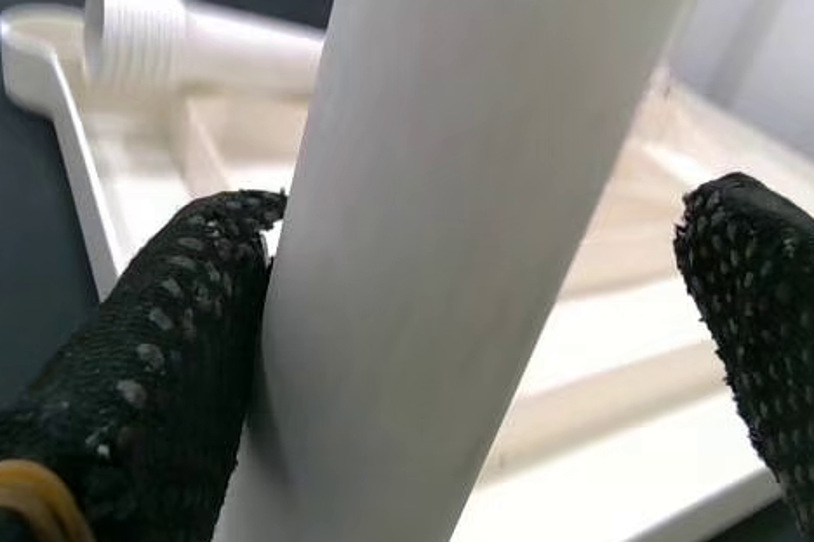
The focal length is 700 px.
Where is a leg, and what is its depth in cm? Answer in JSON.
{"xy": [524, 19], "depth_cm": 6.2}
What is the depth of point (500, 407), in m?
0.081
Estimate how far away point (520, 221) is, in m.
0.069
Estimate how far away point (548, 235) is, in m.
0.071
